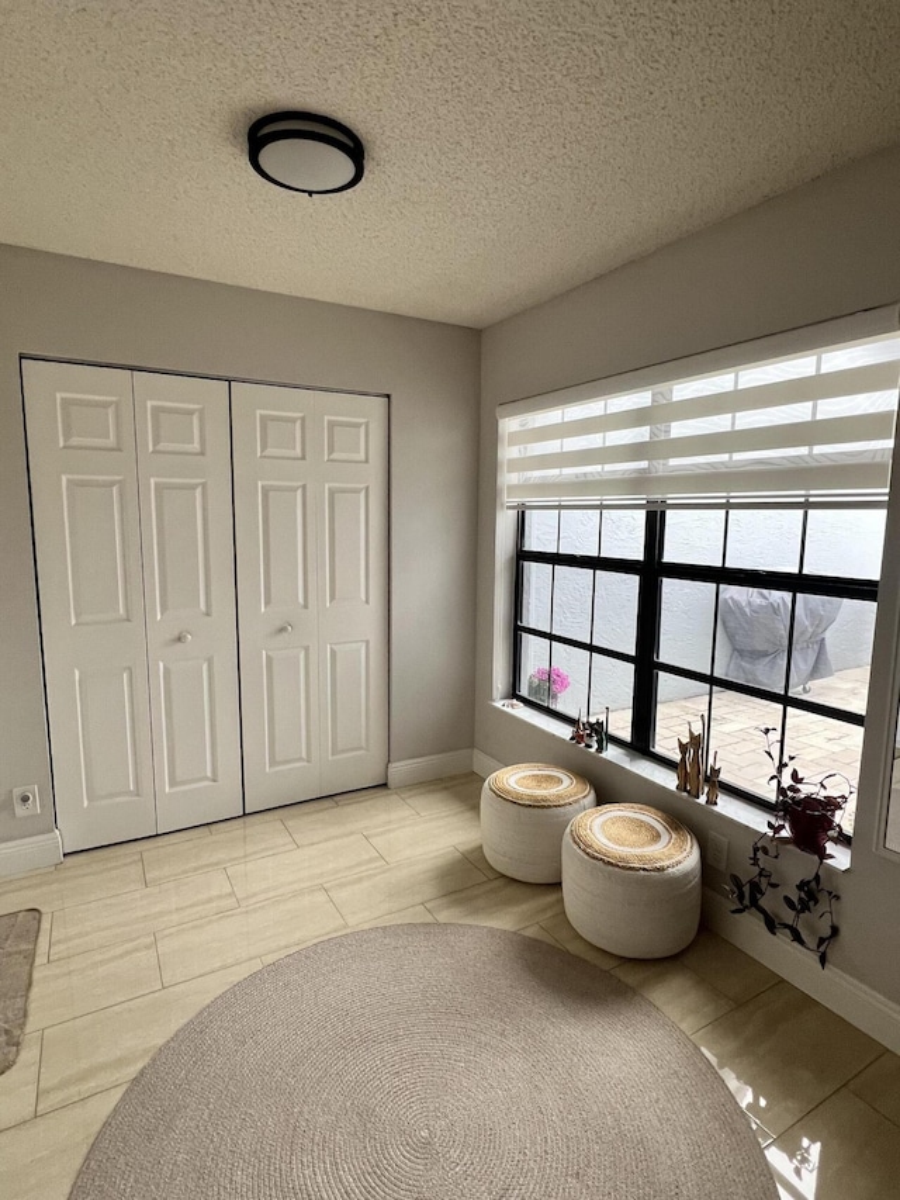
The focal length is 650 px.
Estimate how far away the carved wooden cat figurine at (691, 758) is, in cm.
237.1
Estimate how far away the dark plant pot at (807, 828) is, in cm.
193.2
